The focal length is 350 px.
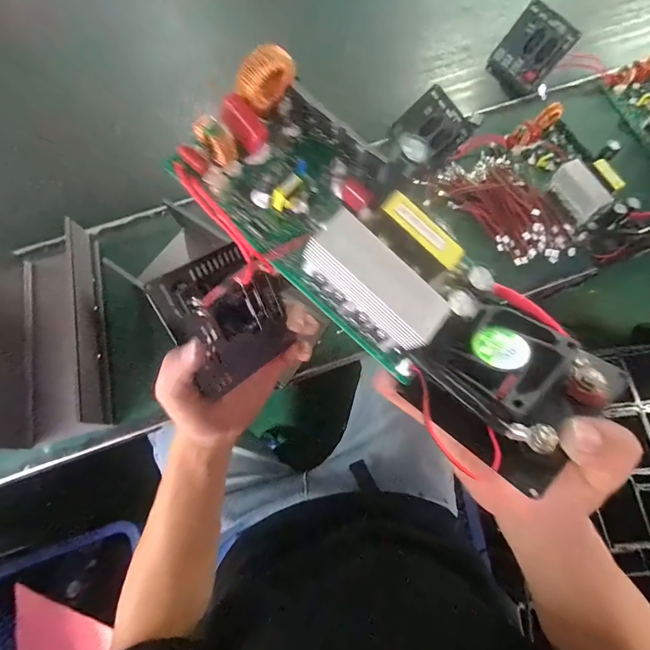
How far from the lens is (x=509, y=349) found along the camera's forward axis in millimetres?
196

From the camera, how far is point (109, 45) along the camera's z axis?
1031 millimetres

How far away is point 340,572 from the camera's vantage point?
0.45 m

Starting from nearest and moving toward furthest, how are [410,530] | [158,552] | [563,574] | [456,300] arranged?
[456,300] < [563,574] < [158,552] < [410,530]

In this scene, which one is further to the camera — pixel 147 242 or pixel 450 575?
pixel 147 242

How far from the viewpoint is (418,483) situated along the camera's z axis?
524mm

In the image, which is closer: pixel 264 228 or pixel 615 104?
pixel 264 228

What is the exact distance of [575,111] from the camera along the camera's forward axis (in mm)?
551

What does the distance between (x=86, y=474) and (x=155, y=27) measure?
127.9cm

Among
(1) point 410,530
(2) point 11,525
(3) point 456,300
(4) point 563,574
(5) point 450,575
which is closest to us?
(3) point 456,300

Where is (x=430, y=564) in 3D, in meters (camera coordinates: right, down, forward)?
(0.131, 0.296, 0.438)

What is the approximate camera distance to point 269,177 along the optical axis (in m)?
0.20

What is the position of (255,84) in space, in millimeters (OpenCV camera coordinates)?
(-38, -130, 192)

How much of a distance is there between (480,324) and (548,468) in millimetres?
82

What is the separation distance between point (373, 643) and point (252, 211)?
481mm

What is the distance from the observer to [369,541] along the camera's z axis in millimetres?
470

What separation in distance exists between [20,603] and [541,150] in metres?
1.21

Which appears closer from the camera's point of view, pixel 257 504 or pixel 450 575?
pixel 450 575

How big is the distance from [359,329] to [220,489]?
219mm

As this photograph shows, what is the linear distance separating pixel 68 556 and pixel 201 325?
0.82m

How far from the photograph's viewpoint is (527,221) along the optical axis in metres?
0.45

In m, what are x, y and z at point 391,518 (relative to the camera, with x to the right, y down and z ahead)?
(0.090, 0.262, 0.480)

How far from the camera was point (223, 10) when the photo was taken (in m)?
1.09
